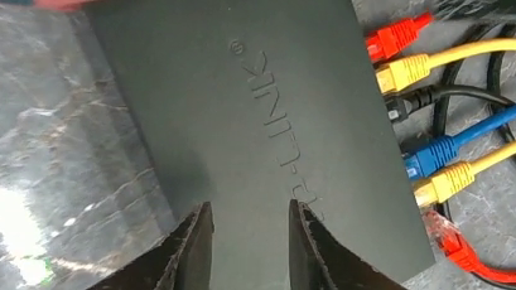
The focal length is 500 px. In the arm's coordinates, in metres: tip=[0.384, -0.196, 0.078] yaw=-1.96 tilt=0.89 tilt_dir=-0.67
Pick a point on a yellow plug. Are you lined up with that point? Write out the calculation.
Yellow plug: pixel (456, 177)
Going straight down, the gripper lands at: (214, 197)
Error right in the image ≈ 0.120 m
Error up in the image ≈ 0.004 m
Image right, in the arm's axes = (cos(yaw), sin(yaw)) = (cos(-1.96), sin(-1.96)) = (-0.379, -0.925)
Image up, in the arm's axes = (-sin(yaw), cos(yaw)) = (0.925, -0.379)
Move = error right · image right + error up · image up = 0.120 · (-0.379, -0.925) + 0.004 · (0.925, -0.379) = (-0.042, -0.113) m
Target = tip + move = (0.384, -0.196) + (-0.042, -0.113) = (0.342, -0.309) m
Length of the move = √((-0.042)² + (-0.113)²) = 0.121 m
Lined up (within 0.02 m)? 0.121 ≥ 0.02, so no
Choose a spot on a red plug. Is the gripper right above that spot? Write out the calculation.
Red plug: pixel (389, 40)
Going straight down, the gripper lands at: (214, 197)
Error right in the image ≈ 0.083 m
Error up in the image ≈ 0.066 m
Image right, in the arm's axes = (cos(yaw), sin(yaw)) = (cos(-1.96), sin(-1.96)) = (-0.379, -0.925)
Image up, in the arm's axes = (-sin(yaw), cos(yaw)) = (0.925, -0.379)
Move = error right · image right + error up · image up = 0.083 · (-0.379, -0.925) + 0.066 · (0.925, -0.379) = (0.030, -0.102) m
Target = tip + move = (0.384, -0.196) + (0.030, -0.102) = (0.414, -0.298) m
Length of the move = √(0.030² + (-0.102)²) = 0.106 m
Lined up (within 0.02 m)? 0.106 ≥ 0.02, so no
